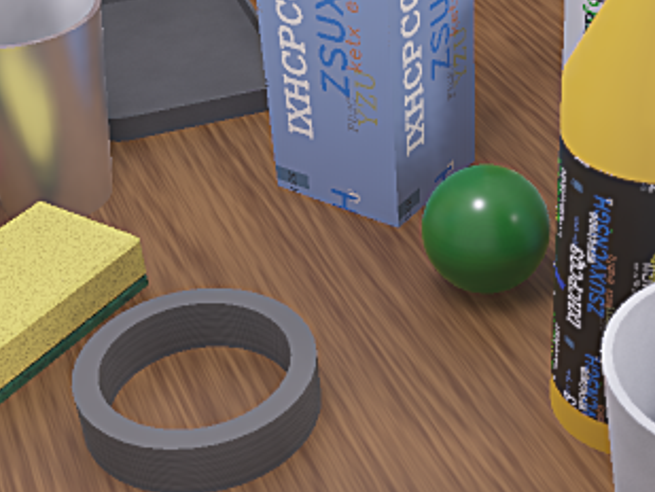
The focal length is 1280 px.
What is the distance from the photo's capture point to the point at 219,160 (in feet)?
2.230

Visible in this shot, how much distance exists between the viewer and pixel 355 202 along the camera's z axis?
2.051 ft

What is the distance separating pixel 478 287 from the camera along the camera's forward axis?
0.550 metres

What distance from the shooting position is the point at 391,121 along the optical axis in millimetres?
582

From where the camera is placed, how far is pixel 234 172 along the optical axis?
0.668m

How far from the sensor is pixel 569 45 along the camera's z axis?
0.567 m
